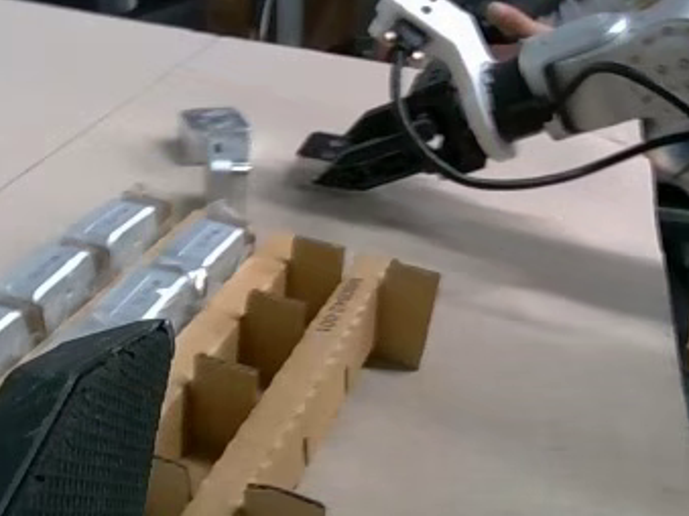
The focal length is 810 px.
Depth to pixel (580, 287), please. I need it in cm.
44.3 cm
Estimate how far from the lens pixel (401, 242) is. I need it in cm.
47.1 cm
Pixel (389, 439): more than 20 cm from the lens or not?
Yes
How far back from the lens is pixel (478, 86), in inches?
17.7 in
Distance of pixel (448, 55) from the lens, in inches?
17.7 in
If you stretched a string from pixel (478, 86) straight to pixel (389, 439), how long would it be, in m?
0.214 m
